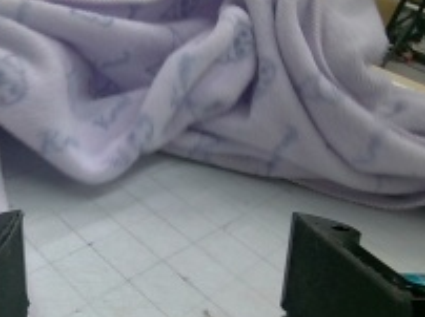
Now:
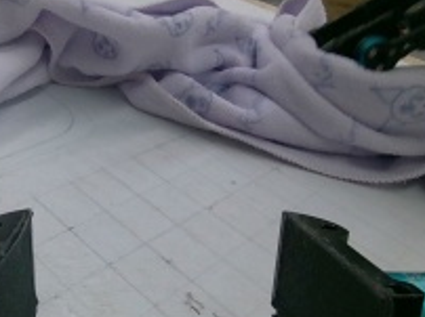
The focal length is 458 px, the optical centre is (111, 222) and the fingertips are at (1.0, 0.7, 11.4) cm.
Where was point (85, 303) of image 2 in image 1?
out of view
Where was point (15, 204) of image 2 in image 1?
[35, 219]
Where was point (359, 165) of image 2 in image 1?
[368, 190]
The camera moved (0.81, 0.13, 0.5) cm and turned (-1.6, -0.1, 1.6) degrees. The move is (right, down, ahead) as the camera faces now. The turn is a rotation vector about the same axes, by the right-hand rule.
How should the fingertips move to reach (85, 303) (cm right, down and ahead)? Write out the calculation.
Same point in image 1: out of view, so can't triangulate
Depth ≈ 15.6 cm
Right of the camera = (x − centre x) × depth ÷ focal length = (85 − 111) × 15.6 ÷ 458 = -0.9 cm
Down from the camera = (y − centre y) × depth ÷ focal length = (303 − 222) × 15.6 ÷ 458 = 2.8 cm
Offset = (right, down, depth) − fingertips = (-0.9, 2.8, 15.6) − (1.0, 0.7, 11.4) = (-1.9, 2.1, 4.2) cm
If I closed now, would that point be between the fingertips? no
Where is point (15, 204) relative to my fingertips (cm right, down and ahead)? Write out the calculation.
Same point in image 1: (35, 219)
Lens distortion: small
With the camera's turn undone = (35, 219) rotated by (1.6, 0.1, -1.6) degrees = (36, 208)
Shift in x = 36 − 15 = 21 px
Pixels from centre = 36 − 111 = -75 px
Depth = (focal length × move right − pixels from centre × move ahead) ÷ shift = (458 × 0.81 − (-75) × 0.5) ÷ 21 = (370.98 − (-37.5)) ÷ 21 = 408.48 ÷ 21 = 19.5 cm
Right of the camera = (x − centre x) × depth ÷ focal length = (15 − 111) × 19.5 ÷ 458 = -4.1 cm
Down from the camera = (y − centre y) × depth ÷ focal length = (204 − 222) × 19.5 ÷ 458 = -0.8 cm
Offset = (right, down, depth) − fingertips = (-4.1, -0.8, 19.5) − (1.0, 0.7, 11.4) = (-5.1, -1.5, 8.1) cm
If I closed now, would that point be between the fingertips? no
